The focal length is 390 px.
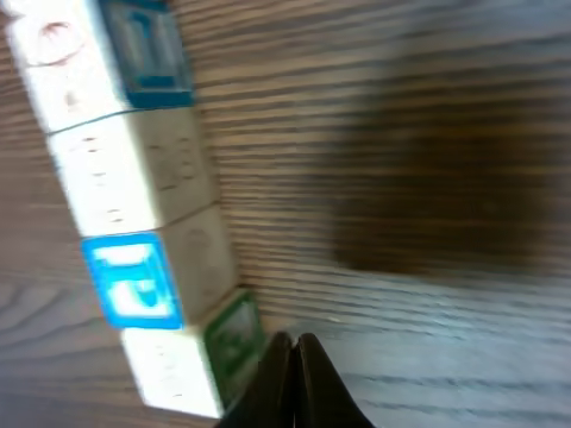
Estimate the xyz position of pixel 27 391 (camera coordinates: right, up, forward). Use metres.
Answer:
(-0.147, -0.102, 0.222)

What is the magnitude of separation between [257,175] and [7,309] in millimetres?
174

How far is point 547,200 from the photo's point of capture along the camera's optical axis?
0.289 feet

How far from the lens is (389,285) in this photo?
0.111 m

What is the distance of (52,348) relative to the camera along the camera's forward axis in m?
0.197

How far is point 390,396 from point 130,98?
4.57 inches

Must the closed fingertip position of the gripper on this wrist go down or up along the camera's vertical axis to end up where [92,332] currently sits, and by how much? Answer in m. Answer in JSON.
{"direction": "down", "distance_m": 0.020}

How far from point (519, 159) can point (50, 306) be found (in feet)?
0.662

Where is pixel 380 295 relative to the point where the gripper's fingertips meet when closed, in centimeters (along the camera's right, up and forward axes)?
(2.6, 1.1, 1.8)

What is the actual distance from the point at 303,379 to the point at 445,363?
0.061 meters

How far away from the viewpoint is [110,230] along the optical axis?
0.359 ft

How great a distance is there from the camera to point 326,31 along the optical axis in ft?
0.320

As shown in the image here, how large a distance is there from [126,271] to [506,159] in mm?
105

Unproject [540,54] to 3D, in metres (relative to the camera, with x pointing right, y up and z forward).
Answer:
(0.055, 0.034, 0.081)

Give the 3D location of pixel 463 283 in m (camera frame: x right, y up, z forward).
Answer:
(0.047, -0.019, 0.102)

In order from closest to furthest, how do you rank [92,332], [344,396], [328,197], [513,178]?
[344,396] < [513,178] < [328,197] < [92,332]

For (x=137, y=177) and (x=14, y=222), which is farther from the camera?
(x=14, y=222)

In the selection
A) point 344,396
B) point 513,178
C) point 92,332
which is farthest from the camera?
point 92,332

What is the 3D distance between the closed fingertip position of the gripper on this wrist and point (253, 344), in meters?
0.039

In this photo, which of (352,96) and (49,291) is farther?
(49,291)

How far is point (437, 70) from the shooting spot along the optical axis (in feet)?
0.294

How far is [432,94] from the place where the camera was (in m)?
0.092

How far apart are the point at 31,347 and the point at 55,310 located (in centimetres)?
4.0

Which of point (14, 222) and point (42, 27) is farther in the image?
point (14, 222)

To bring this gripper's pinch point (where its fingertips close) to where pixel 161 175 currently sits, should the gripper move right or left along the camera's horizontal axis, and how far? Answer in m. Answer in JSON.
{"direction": "left", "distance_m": 0.036}

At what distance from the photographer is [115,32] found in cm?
9.6

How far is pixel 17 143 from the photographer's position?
161 mm
